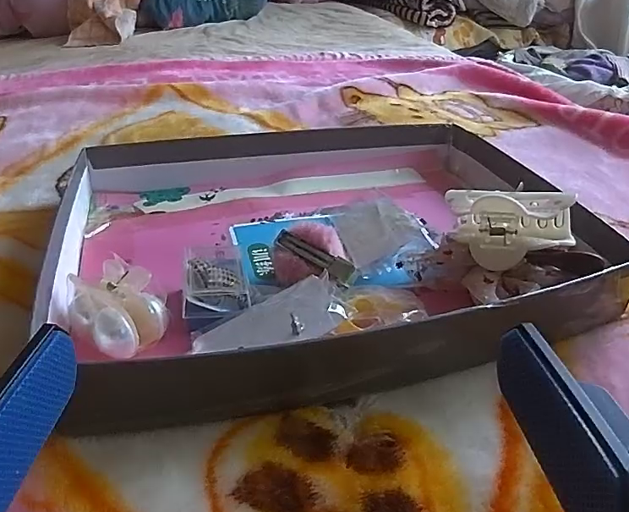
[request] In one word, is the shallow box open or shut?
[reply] Open
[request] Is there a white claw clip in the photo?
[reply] Yes, there is a white claw clip on the right side.
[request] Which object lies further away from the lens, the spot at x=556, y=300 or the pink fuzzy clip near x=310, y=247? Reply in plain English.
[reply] Probably the pink fuzzy clip near x=310, y=247.
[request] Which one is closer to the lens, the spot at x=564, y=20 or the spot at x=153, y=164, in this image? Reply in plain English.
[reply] The spot at x=153, y=164 is nearer.
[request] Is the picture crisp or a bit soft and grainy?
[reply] A bit soft and grainy
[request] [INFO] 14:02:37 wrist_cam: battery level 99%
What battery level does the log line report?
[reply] 99%
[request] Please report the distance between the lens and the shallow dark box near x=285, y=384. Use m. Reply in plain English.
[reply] It's roughly 0.200 metres from the lens.
